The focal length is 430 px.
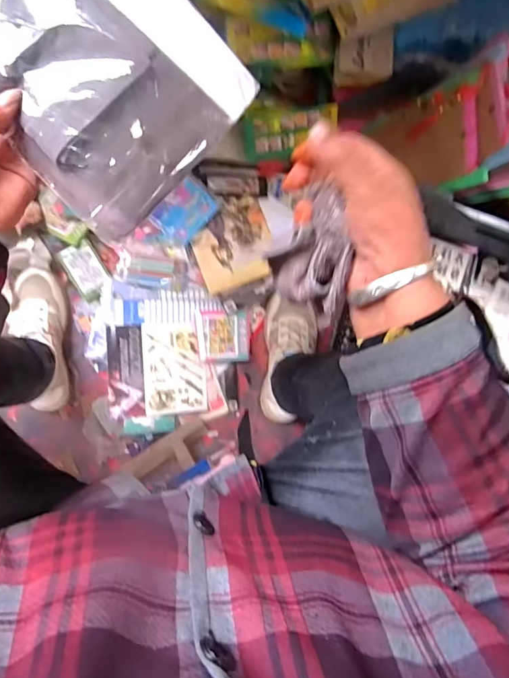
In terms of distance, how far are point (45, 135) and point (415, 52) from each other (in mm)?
686

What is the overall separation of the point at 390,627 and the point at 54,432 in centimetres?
65.2

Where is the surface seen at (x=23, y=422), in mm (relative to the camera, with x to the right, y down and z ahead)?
(-407, 144, 728)

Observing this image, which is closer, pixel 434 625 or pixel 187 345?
pixel 434 625

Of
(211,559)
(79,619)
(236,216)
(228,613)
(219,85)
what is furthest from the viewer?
(236,216)

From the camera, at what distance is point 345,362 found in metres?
0.336

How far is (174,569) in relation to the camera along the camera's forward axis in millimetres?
249

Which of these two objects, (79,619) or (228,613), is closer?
(79,619)

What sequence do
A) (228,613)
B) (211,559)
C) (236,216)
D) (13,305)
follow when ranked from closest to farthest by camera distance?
(228,613) → (211,559) → (13,305) → (236,216)

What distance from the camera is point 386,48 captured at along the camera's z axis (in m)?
0.723

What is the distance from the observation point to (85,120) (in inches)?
11.37

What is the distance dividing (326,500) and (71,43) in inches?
16.25

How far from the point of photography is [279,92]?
74.0 centimetres

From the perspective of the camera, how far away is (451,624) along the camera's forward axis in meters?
0.241

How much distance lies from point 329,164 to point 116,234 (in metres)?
0.156

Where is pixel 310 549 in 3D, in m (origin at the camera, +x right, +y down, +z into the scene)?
(0.034, 0.134, 0.280)

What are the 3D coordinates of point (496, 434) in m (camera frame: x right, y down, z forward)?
(0.151, 0.060, 0.288)

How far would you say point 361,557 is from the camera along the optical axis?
297 mm

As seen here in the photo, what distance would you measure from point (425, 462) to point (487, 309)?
0.635m

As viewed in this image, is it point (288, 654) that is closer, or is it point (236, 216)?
point (288, 654)

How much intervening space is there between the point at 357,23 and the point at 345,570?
2.386 feet

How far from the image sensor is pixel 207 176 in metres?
0.768

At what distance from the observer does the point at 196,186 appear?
72.7cm
